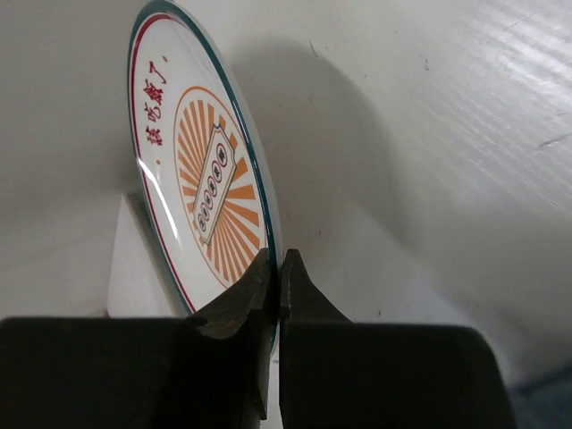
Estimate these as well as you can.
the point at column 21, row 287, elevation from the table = 11 cm
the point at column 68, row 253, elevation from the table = 6 cm
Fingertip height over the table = 4 cm
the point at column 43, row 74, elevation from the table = 8 cm
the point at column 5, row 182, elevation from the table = 12 cm
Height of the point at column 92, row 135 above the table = 4 cm
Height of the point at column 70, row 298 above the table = 5 cm
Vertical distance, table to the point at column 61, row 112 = 7 cm
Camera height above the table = 13 cm
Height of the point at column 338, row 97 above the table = 0 cm
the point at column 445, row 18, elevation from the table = 0 cm
